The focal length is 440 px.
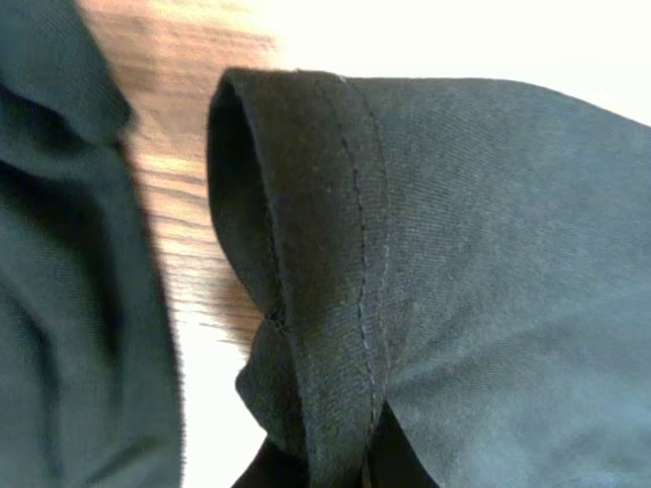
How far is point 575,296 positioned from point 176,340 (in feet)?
0.520

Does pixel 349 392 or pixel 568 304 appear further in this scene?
pixel 568 304

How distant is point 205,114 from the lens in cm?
14.3

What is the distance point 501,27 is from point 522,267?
0.086 metres

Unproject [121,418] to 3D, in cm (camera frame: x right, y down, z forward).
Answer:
(-7.5, 6.4, 16.4)

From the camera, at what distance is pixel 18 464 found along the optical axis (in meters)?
0.160

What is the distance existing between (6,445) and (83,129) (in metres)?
0.117

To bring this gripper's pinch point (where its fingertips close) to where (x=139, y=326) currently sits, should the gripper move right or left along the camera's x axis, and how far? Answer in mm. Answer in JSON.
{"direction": "left", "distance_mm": 68}

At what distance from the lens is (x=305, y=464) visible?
0.061 m

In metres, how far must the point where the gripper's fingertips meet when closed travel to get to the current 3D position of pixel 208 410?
0.101

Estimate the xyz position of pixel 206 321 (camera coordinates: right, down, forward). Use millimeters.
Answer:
(-44, 29, 165)

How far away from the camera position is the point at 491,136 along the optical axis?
0.483ft

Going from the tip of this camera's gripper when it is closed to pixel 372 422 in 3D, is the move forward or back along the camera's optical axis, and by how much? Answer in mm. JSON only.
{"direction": "back", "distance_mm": 24}

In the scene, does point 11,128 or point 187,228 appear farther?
point 187,228

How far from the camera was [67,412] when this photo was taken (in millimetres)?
156

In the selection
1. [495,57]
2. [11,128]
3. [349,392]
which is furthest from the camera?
[495,57]

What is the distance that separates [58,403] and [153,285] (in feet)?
0.171

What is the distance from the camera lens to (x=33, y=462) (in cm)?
16.1

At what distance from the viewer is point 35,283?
5.18 inches

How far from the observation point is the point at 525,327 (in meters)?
0.178

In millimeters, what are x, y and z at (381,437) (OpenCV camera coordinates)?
(9, 30, 67)

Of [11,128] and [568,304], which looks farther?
[568,304]

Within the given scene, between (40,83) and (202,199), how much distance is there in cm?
5.5

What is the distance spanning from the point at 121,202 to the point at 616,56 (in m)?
0.172

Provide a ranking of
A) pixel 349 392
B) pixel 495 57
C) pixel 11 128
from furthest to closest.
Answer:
pixel 495 57, pixel 11 128, pixel 349 392

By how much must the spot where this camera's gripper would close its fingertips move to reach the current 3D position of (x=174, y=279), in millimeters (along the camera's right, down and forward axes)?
(-56, -21, 64)

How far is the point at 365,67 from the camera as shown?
14.2 centimetres
